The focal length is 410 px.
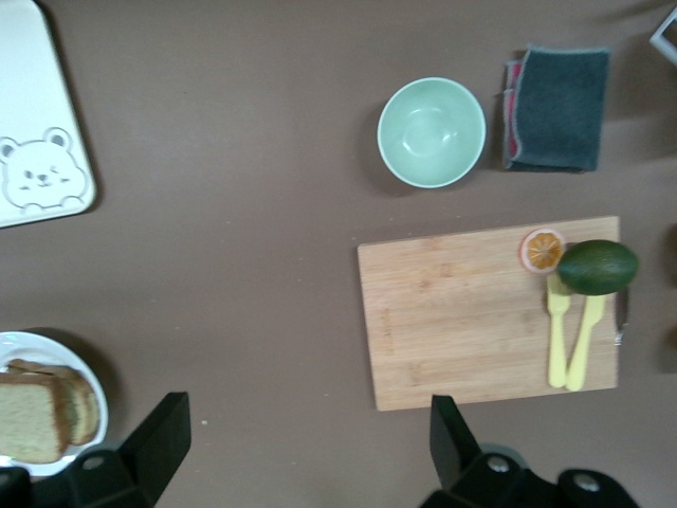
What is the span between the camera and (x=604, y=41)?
0.482 meters

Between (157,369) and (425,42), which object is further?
(157,369)

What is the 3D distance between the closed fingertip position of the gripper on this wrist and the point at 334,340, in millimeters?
410

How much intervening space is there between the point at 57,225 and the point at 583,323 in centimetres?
71.9

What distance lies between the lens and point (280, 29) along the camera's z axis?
49.3cm

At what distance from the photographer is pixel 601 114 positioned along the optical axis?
0.486m

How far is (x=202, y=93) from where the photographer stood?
20.14 inches

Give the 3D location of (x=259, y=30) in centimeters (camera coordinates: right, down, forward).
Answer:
(-9.9, -27.4, 49.4)

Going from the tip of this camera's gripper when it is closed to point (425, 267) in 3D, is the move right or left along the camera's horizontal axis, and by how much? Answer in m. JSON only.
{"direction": "right", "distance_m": 0.120}

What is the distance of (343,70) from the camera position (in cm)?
50.0

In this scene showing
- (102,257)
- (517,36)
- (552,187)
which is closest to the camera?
(517,36)

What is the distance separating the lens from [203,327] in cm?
57.5

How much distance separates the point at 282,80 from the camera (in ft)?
1.657

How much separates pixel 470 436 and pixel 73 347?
0.642 metres

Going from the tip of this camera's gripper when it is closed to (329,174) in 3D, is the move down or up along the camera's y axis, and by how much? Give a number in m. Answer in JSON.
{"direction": "up", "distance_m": 0.164}

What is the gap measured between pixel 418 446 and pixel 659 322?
0.372m

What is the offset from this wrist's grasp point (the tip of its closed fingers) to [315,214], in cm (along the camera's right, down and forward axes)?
(-2.2, -11.4, 37.3)

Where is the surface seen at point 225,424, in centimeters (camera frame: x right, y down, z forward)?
(-17.1, 25.1, 60.5)

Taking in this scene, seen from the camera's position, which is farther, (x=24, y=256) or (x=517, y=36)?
(x=24, y=256)

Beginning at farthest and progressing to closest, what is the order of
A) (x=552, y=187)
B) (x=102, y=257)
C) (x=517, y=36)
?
(x=102, y=257)
(x=552, y=187)
(x=517, y=36)

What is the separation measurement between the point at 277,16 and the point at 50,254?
0.441 m

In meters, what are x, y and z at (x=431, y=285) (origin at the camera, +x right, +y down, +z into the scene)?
(0.117, 0.039, 0.535)

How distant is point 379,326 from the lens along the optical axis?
1.804ft

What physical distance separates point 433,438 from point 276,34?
0.498 metres

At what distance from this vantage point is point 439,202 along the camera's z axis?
52.7cm

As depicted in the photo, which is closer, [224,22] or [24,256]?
[224,22]

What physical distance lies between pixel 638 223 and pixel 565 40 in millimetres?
247
